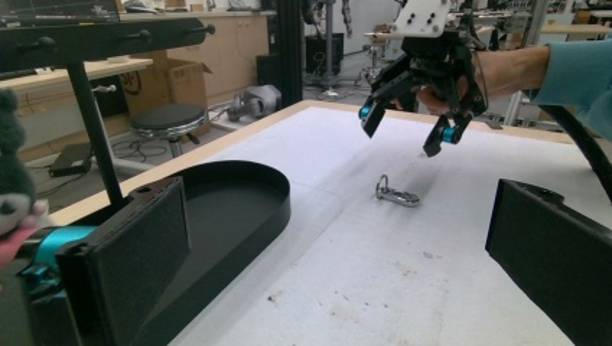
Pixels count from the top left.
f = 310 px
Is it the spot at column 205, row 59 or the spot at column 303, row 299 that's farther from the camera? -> The spot at column 205, row 59.
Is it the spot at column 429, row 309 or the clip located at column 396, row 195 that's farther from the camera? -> The clip located at column 396, row 195.
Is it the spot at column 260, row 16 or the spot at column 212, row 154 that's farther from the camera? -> The spot at column 260, row 16.
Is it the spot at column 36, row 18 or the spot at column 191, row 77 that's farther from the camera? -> The spot at column 191, row 77.
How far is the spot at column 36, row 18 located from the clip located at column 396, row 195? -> 70.7 inches.
